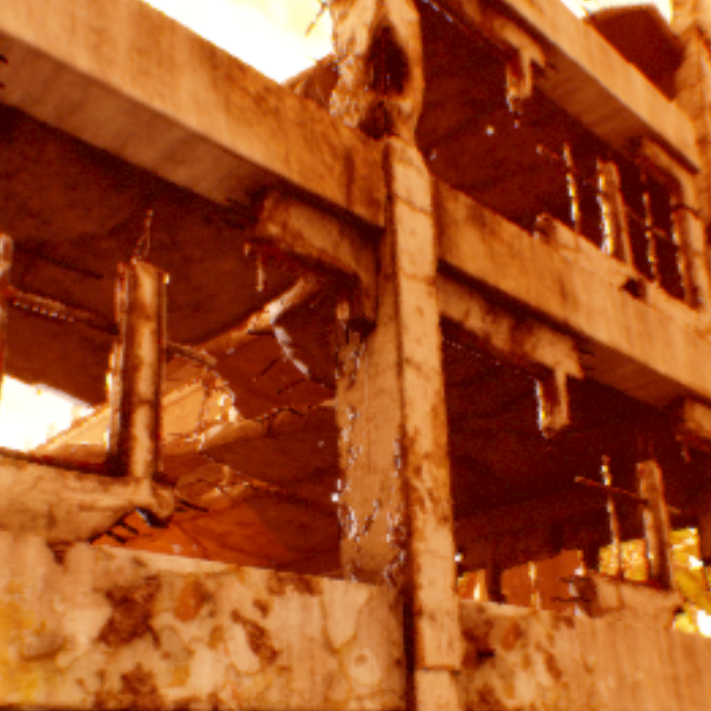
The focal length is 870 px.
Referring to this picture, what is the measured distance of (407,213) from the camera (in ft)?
19.3

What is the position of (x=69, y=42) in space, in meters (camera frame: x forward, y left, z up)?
(4.52, 1.40, 1.49)

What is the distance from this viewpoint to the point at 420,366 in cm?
545

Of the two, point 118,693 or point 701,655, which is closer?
point 118,693

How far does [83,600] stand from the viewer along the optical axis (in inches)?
137

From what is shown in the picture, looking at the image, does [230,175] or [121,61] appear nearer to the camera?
[121,61]

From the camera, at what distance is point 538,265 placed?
277 inches

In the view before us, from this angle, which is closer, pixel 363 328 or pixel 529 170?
pixel 363 328

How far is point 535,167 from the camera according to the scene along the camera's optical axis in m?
10.4

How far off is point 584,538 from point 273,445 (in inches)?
155

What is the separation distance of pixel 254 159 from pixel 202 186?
0.37m

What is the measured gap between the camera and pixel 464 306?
6.32 m

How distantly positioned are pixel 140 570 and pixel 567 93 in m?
7.12

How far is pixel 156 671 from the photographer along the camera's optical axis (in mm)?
3592

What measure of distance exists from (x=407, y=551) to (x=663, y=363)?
4.24 meters

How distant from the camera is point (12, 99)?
463 cm

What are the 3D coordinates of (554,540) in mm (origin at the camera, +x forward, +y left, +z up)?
(10775, -2502, -2385)

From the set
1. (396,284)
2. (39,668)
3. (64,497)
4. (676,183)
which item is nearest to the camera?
(39,668)

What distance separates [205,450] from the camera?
1075 cm

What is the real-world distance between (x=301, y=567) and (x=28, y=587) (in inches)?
435

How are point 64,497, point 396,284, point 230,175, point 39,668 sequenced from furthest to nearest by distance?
point 396,284, point 230,175, point 64,497, point 39,668

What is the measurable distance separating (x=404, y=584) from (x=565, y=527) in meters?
6.44

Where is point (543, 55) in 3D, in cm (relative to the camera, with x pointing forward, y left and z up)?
(855, -173, 269)
